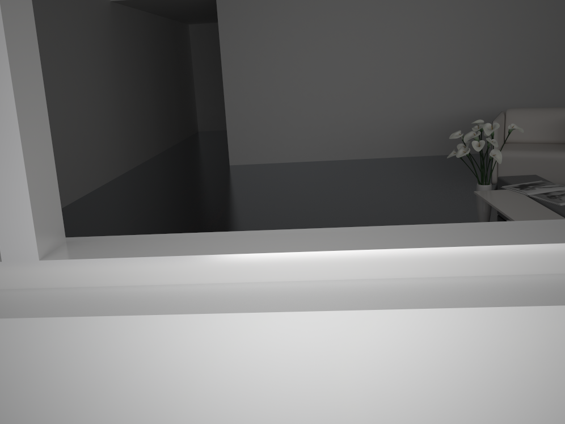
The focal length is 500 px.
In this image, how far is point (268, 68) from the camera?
6.37m

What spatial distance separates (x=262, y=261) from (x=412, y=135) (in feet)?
19.2

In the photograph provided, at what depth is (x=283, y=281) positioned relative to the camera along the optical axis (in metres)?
1.01

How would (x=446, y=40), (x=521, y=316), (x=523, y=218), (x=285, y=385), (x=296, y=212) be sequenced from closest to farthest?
1. (x=521, y=316)
2. (x=285, y=385)
3. (x=523, y=218)
4. (x=296, y=212)
5. (x=446, y=40)

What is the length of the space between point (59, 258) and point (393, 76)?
5.87 metres

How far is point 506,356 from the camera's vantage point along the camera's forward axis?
137 cm

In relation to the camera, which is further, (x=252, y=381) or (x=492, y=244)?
(x=252, y=381)

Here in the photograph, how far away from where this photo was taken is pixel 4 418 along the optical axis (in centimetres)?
154

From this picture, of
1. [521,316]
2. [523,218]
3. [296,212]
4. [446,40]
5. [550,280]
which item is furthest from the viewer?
[446,40]

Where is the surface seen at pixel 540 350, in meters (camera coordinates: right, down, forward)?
(0.67, 0.36, 1.36)

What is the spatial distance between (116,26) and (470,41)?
15.2 ft

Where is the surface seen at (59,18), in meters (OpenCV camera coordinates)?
(-2.34, -2.01, 5.02)

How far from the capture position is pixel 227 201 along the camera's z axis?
4.97m

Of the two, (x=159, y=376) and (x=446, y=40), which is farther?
(x=446, y=40)

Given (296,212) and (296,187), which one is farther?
(296,187)

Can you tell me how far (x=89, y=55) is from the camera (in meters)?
5.71

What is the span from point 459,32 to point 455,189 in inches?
95.2

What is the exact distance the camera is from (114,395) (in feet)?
4.90

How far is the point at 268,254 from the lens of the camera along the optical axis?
1.00 metres

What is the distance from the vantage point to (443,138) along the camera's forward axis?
6.47m

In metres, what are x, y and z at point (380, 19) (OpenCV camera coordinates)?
(1.25, -2.43, 6.09)

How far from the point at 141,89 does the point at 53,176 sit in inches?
265

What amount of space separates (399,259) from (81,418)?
1.09 m
